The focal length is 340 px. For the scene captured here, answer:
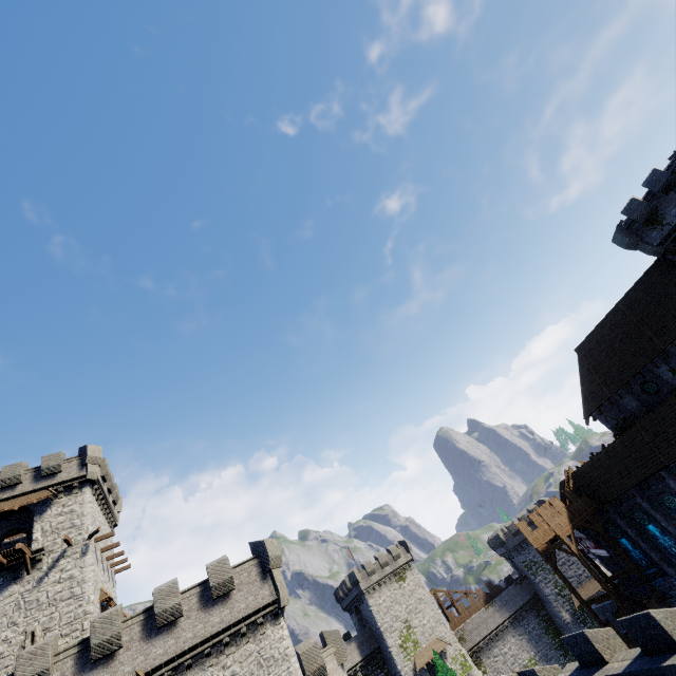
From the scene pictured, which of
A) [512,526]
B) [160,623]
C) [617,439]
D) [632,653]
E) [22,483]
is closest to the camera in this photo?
[632,653]

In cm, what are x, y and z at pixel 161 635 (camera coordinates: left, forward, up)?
(986, 1884, -1658)

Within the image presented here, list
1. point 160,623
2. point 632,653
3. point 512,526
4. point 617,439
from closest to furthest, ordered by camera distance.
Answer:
point 632,653
point 160,623
point 617,439
point 512,526

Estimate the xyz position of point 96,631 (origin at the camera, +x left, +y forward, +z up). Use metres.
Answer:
(12.89, 18.05, -15.65)

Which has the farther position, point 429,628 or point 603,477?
point 429,628

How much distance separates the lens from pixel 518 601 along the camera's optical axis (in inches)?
2088

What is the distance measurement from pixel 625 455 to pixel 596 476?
3.65 m

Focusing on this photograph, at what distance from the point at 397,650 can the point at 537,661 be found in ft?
69.5

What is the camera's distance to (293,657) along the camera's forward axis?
64.7 ft

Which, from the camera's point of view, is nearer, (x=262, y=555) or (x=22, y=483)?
(x=262, y=555)

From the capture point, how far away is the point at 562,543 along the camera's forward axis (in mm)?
26953

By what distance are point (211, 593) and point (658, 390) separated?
36963 mm

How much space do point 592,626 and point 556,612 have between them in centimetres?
450

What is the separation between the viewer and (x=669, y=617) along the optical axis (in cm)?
1038

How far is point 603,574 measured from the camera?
93.1 ft

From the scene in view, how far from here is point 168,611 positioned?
19.3 metres

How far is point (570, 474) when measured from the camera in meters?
33.8

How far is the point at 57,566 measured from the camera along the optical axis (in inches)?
965

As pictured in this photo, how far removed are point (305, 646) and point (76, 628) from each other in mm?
15219

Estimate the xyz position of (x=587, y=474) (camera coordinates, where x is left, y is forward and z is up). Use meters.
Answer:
(-23.72, 32.09, -12.99)

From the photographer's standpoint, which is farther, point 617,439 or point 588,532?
point 588,532

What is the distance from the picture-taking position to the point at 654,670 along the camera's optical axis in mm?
9945

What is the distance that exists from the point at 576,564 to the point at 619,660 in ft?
184
